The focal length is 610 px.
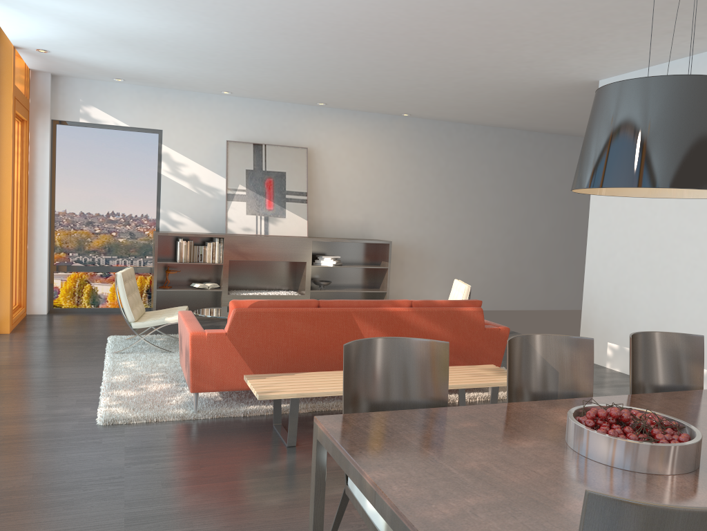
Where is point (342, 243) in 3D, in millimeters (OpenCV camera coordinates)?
(-176, -264, 9472)

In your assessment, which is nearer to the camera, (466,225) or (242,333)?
(242,333)

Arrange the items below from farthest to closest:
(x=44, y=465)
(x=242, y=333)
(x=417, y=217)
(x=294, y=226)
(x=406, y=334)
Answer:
(x=417, y=217) → (x=294, y=226) → (x=406, y=334) → (x=242, y=333) → (x=44, y=465)

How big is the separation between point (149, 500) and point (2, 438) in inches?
53.1

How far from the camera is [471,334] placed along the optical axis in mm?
4974

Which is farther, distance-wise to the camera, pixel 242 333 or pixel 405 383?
pixel 242 333

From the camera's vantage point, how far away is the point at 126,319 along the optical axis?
5.99m

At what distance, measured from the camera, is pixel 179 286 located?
851 centimetres

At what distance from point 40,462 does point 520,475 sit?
283 centimetres

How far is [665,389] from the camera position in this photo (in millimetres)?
3123

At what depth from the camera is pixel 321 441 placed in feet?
7.32

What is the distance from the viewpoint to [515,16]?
492cm

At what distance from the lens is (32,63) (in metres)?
7.41

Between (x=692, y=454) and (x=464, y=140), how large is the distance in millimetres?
8731

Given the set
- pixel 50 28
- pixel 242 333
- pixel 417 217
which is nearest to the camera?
pixel 242 333

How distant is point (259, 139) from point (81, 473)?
643cm

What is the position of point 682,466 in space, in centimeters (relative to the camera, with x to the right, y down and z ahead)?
(104, 65, 193)

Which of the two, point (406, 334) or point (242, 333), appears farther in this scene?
point (406, 334)

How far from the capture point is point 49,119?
7956 millimetres

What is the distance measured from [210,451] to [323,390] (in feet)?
2.56

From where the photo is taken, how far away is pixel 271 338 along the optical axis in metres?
4.39

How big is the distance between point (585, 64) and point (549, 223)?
507 cm

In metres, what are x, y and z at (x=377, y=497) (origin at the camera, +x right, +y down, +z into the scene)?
(0.07, 0.67, 1.74)
